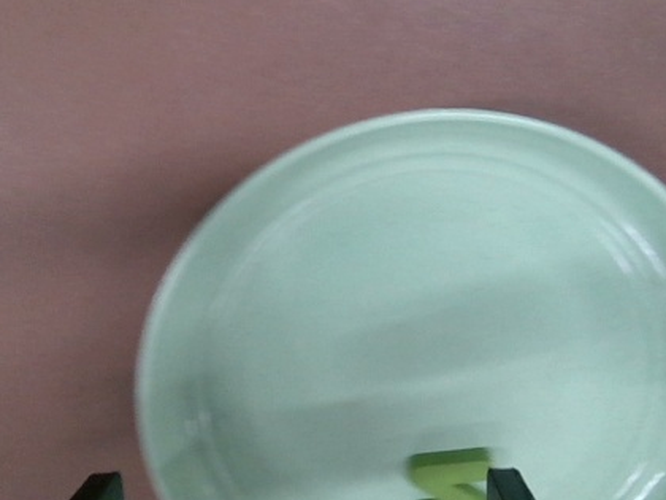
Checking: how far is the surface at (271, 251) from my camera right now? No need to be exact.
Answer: 21 cm
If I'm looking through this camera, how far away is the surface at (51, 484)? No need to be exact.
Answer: 24 cm
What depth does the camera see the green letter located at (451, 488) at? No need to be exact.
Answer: 23 cm
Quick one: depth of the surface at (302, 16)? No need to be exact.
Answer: 20 cm
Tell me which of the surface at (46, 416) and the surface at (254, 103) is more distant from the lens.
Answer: The surface at (46, 416)
